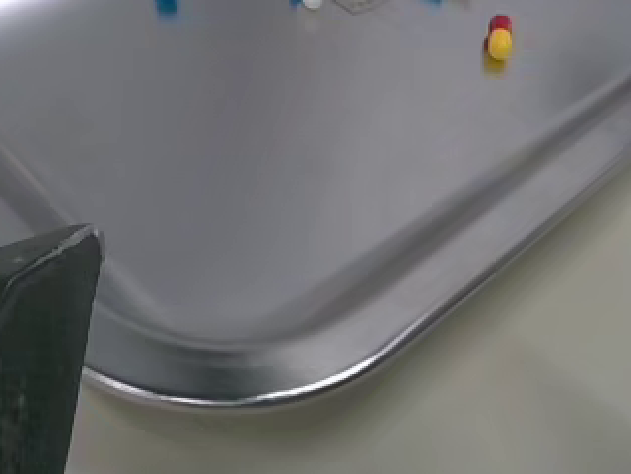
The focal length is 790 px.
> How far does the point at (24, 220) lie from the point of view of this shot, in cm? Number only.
15.1
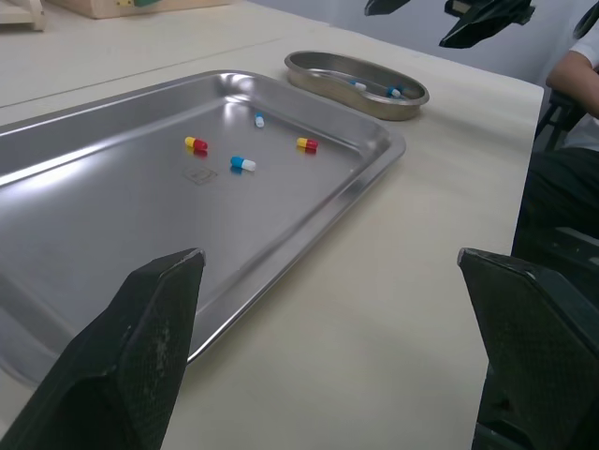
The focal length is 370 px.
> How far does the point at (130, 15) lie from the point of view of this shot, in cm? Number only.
55.9
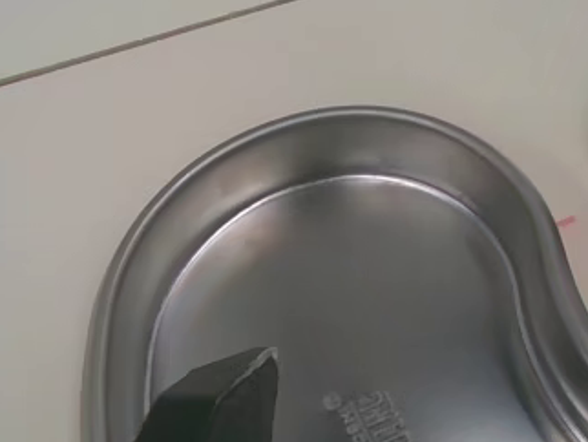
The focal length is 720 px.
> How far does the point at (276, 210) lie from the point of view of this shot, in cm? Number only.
19.8
